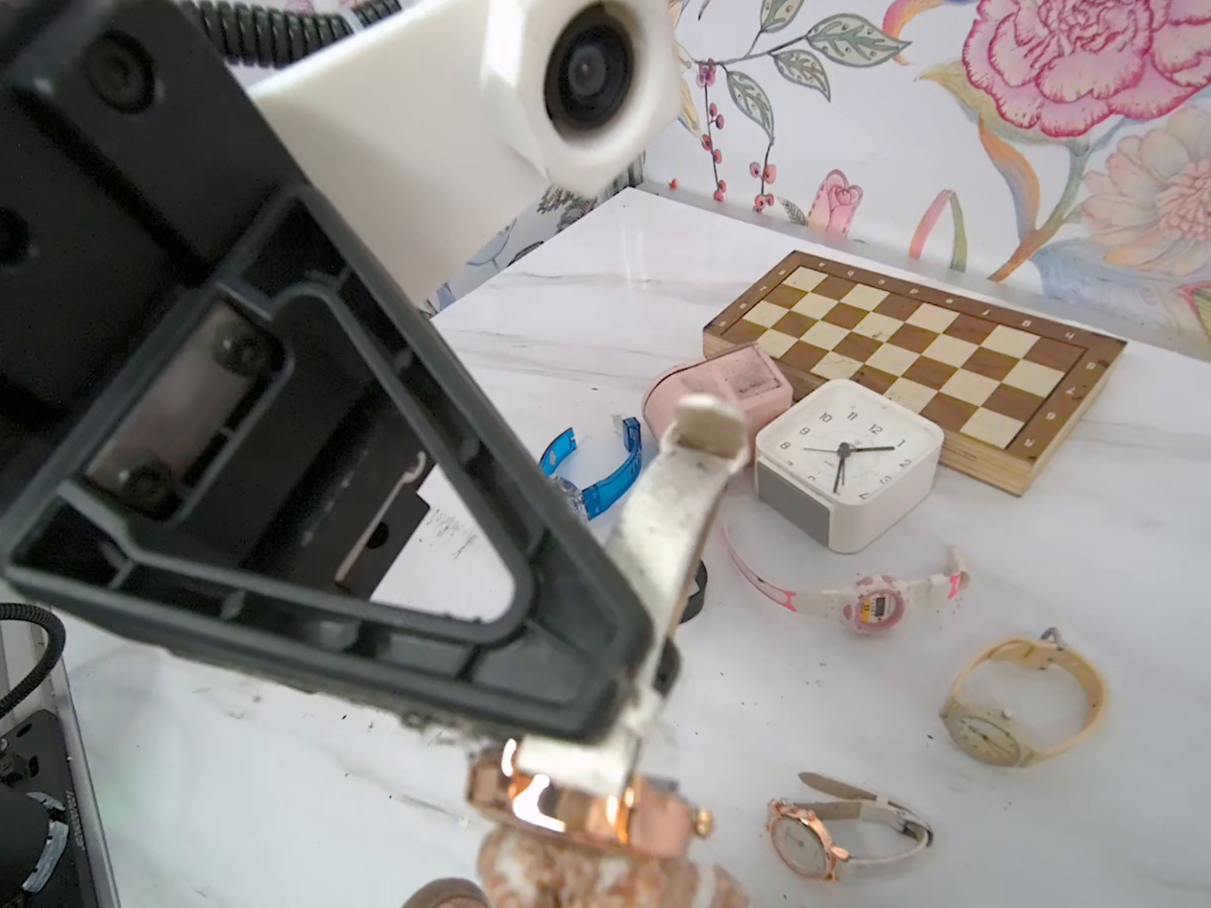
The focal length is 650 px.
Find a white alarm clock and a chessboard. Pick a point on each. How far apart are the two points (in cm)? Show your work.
White alarm clock: at (845, 457), depth ≈ 39.4 cm
Chessboard: at (999, 373), depth ≈ 41.5 cm
Difference across the image ≈ 12.1 cm
Depth difference = 41.5 − 39.4 = 2.1 cm
Distance = √(difference across the image² + depth difference²) = √(12.1² + 2.1²) = 12.3 cm
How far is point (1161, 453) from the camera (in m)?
0.385
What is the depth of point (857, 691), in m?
0.341
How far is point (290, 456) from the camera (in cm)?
9.1
